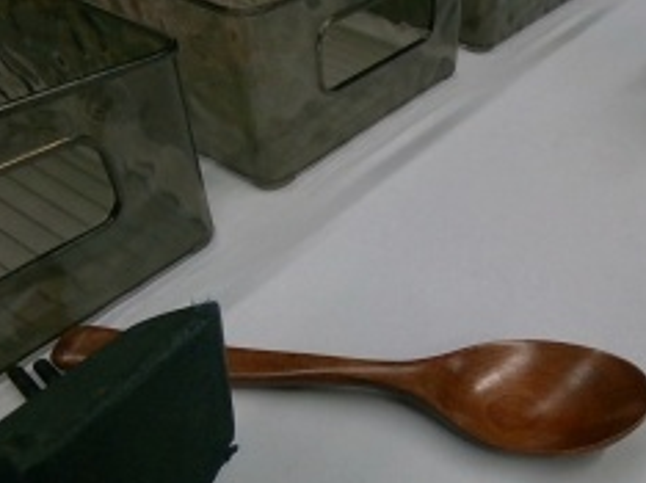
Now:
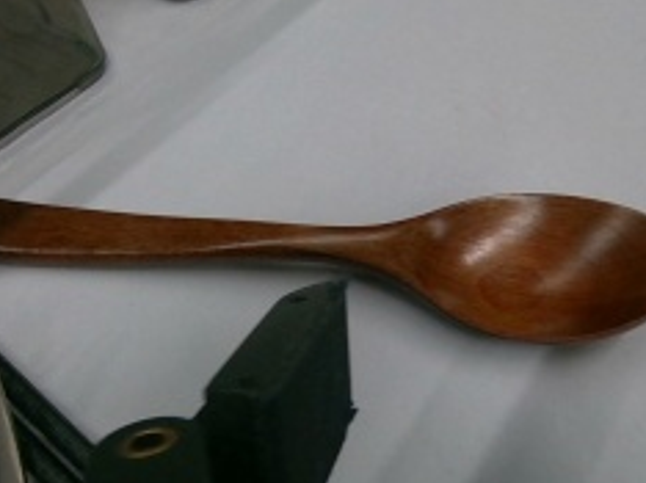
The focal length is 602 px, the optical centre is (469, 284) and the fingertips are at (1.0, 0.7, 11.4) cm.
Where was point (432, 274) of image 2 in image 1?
[450, 399]
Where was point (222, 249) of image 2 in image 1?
[292, 374]
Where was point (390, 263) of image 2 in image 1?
[419, 389]
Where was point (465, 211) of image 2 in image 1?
[478, 352]
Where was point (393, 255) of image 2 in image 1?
[421, 383]
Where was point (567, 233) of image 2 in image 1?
[557, 371]
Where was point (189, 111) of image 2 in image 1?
[270, 271]
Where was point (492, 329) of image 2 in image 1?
[496, 443]
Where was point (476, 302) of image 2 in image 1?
[484, 422]
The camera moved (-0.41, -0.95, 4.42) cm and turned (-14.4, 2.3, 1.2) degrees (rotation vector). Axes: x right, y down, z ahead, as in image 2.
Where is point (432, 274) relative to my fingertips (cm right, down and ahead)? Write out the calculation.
Match in image 1: (450, 399)
Lens distortion: small
With the camera's turn undone = (450, 399) rotated by (14.4, -2.3, -1.2) degrees = (427, 247)
Shift in y = 247 - 274 = -27 px
Pixels from centre = 247 - 284 = -37 px
Depth = (focal length * move down - pixels from centre * move ahead) / shift = (602 * (-0.95) - (-37) * 4.42) / (-27) = (-571.9 - (-163.54)) / (-27) = -408.36 / (-27) = 15.1 cm
Right of the camera = (x - centre x) * depth / focal length = (432 - 469) * 15.1 / 602 = -0.9 cm
Down from the camera = (y - centre y) * depth / focal length = (274 - 284) * 15.1 / 602 = -0.3 cm
Offset = (right, down, depth) - fingertips = (-0.9, -0.3, 15.1) - (1.0, 0.7, 11.4) = (-1.9, -1.0, 3.7) cm
Is that point where the fingertips would close? no
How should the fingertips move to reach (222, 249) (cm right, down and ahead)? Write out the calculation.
Match in image 1: (292, 374)
Lens distortion: small
With the camera's turn undone = (292, 374) rotated by (14.4, -2.3, -1.2) degrees = (267, 226)
Shift in x = 267 - 222 = 45 px
Pixels from centre = 267 - 469 = -202 px
Depth = (focal length * move right - pixels from centre * move ahead) / shift = (602 * (-0.41) - (-202) * 4.42) / 45 = (-246.82 - (-892.84)) / 45 = 646.02 / 45 = 14.4 cm
Right of the camera = (x - centre x) * depth / focal length = (222 - 469) * 14.4 / 602 = -5.9 cm
Down from the camera = (y - centre y) * depth / focal length = (249 - 284) * 14.4 / 602 = -0.8 cm
Offset = (right, down, depth) - fingertips = (-5.9, -0.8, 14.4) - (1.0, 0.7, 11.4) = (-6.9, -1.5, 3.0) cm
Is that point where the fingertips would close? no
